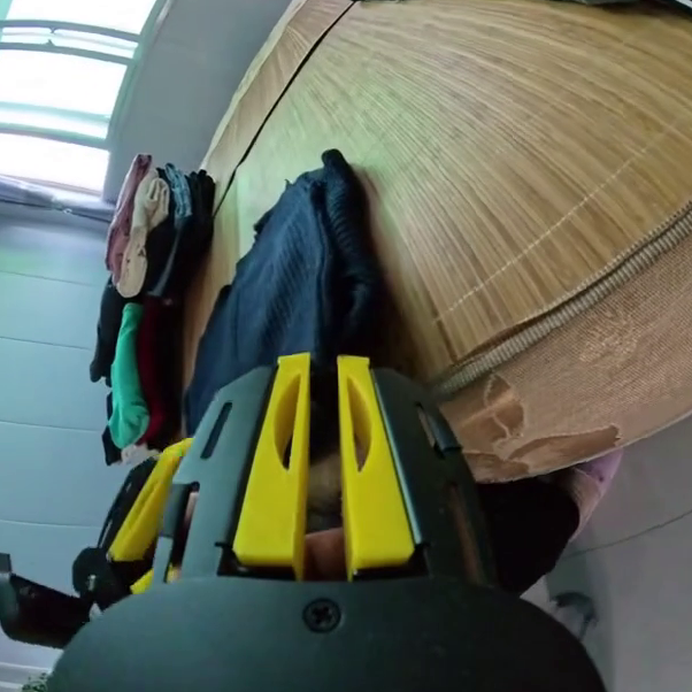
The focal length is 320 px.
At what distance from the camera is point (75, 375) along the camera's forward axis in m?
1.415

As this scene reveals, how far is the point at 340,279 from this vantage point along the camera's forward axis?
0.709 feet

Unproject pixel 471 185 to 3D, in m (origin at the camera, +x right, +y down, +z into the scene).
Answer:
(0.075, -0.096, 0.173)

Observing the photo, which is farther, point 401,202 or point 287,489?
point 401,202

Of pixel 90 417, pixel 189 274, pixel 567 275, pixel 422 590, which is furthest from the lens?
pixel 90 417

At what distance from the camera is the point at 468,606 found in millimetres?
42

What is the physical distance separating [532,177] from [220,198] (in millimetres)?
794

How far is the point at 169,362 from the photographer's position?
30.86 inches

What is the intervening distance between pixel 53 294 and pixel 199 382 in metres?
1.931

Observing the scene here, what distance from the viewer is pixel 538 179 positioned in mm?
138

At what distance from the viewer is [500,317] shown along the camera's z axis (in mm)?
148

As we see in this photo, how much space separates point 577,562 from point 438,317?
0.632 meters

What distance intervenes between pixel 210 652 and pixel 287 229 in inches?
12.60

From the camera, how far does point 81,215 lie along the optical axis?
174.4 cm

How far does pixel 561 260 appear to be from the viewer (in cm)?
12.5

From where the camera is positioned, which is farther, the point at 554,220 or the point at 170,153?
the point at 170,153

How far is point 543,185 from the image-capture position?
13.5cm

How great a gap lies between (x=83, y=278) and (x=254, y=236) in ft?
6.763

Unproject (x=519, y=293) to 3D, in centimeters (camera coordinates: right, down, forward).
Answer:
(8.3, -2.6, 14.1)

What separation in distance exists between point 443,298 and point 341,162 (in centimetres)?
17.2

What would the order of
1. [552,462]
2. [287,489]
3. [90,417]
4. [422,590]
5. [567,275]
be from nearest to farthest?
[422,590], [287,489], [567,275], [552,462], [90,417]

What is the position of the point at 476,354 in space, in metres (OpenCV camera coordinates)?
(0.066, 0.003, 0.155)
